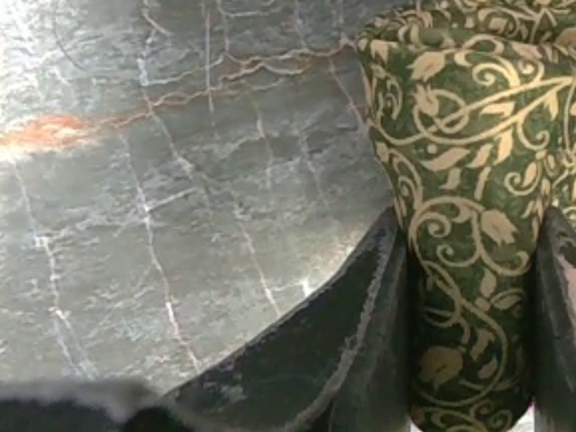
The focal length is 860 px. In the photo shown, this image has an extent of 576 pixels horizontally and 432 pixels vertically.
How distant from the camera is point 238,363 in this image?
8.9 centimetres

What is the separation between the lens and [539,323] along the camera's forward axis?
11.7 centimetres

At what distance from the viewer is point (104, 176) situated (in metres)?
0.170

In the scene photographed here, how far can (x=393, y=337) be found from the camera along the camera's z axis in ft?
0.355

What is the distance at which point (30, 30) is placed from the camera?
6.25 inches

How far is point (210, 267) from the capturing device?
180 mm

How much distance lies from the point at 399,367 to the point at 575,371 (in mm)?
41

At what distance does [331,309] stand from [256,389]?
0.024 metres

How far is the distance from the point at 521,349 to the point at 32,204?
93 mm

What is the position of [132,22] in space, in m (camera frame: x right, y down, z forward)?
(-0.027, -0.035, 0.161)

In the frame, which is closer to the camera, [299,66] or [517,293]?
[517,293]

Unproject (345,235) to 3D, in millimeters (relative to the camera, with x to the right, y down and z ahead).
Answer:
(12, 4, 182)

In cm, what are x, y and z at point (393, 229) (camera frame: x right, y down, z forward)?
(1.6, 0.2, 13.2)

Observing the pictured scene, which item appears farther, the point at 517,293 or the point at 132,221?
the point at 132,221

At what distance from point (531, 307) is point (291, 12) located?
0.245 ft

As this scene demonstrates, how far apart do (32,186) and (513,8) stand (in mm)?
95

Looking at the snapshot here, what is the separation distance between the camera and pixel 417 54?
11.3 centimetres

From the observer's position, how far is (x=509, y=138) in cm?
11.2

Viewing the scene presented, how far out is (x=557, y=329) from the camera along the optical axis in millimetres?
96

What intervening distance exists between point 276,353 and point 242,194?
0.283 ft
